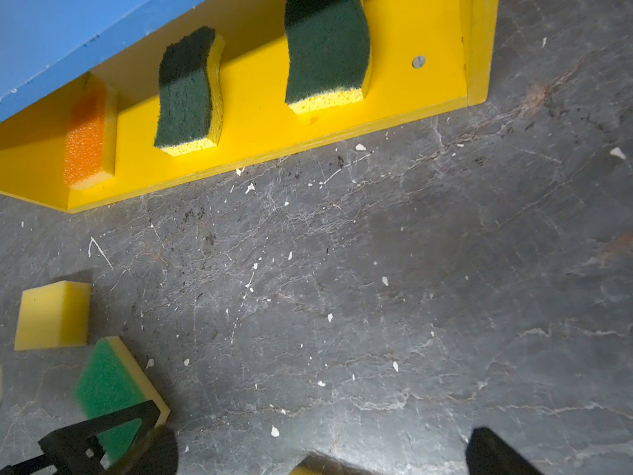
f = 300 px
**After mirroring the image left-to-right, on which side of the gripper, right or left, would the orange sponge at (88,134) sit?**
Right

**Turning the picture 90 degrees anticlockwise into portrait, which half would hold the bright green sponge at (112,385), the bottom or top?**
Bottom

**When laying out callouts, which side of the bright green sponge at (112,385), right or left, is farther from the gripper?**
Left

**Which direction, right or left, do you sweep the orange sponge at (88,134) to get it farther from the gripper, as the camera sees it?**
Left

